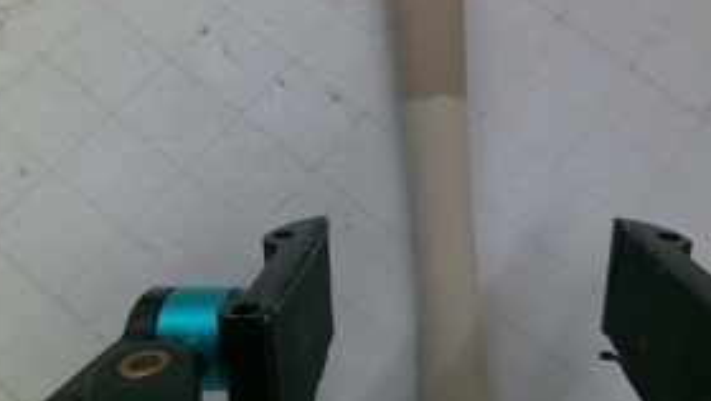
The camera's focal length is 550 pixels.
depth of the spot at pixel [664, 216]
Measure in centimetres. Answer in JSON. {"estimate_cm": 13.1}
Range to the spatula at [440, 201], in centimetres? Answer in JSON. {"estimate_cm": 13.3}
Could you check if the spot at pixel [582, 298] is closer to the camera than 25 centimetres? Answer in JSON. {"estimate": true}
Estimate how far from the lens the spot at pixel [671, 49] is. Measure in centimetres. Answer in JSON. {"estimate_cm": 14.7}
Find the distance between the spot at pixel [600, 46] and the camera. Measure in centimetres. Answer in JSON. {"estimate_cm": 14.8}
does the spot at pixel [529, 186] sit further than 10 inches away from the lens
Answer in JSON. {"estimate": false}
